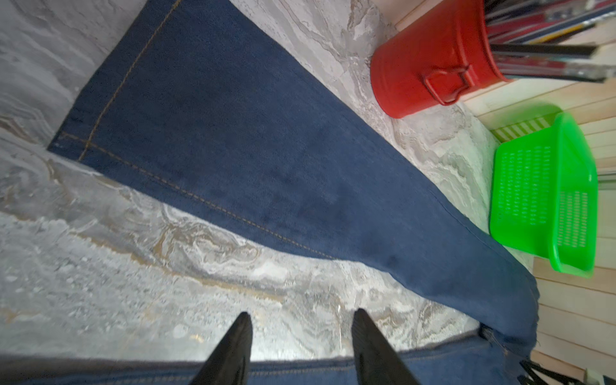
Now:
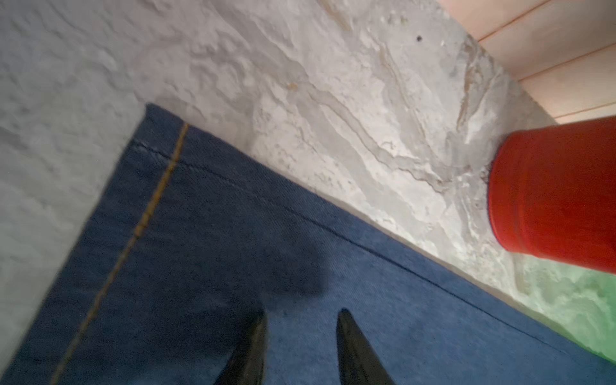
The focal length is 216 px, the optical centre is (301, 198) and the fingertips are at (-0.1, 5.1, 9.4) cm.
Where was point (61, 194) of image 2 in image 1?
out of view
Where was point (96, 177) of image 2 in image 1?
out of view
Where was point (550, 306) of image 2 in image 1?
[421, 164]
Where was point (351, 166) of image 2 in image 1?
[285, 27]
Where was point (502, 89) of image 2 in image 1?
[375, 16]
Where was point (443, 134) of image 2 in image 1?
[339, 29]
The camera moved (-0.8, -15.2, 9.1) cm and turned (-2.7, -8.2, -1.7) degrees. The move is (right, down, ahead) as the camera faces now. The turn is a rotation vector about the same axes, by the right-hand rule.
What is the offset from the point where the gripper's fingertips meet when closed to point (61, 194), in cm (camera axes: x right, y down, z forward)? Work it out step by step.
Match in image 1: out of view, so can't triangulate
Depth ≈ 7.2 cm
Right of the camera = (x − centre x) × depth / focal length = (61 − 301) × 7.2 / 216 = -8.0 cm
Down from the camera = (y − centre y) × depth / focal length = (194 − 198) × 7.2 / 216 = -0.1 cm
From the fingertips = (right, down, depth) − fingertips = (-8.0, -0.1, 7.2) − (-0.1, 5.1, 9.4) = (-7.9, -5.2, -2.2) cm
Between the fingers? no
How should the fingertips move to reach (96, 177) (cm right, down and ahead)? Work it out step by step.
Match in image 1: out of view, so can't triangulate
Depth ≈ 7.5 cm
Right of the camera = (x − centre x) × depth / focal length = (96 − 301) × 7.5 / 216 = -7.1 cm
Down from the camera = (y − centre y) × depth / focal length = (177 − 198) × 7.5 / 216 = -0.7 cm
From the fingertips = (right, down, depth) − fingertips = (-7.1, -0.7, 7.5) − (-0.1, 5.1, 9.4) = (-7.0, -5.8, -1.9) cm
Between the fingers? no
